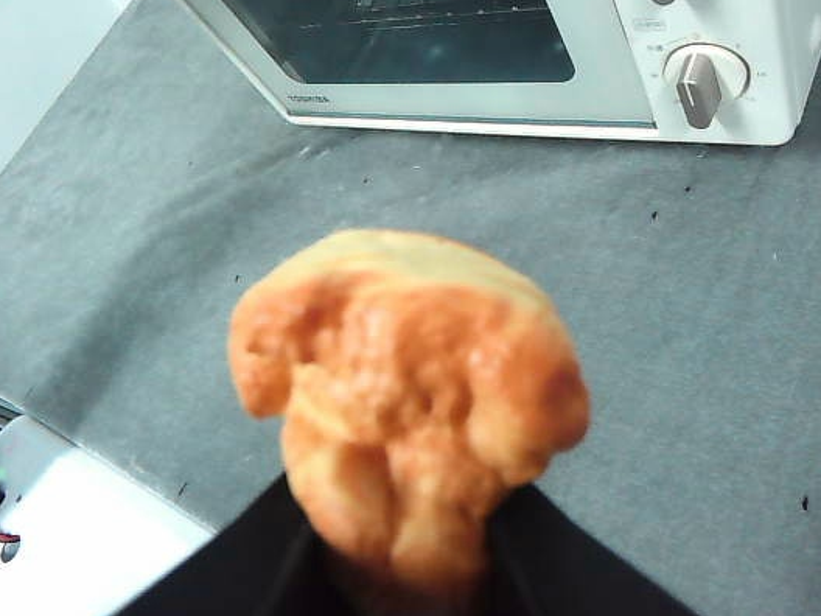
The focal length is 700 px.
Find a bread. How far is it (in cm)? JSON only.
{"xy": [409, 399], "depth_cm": 8.1}
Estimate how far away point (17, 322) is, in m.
0.652
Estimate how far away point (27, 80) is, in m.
1.495
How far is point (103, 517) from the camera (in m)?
0.472
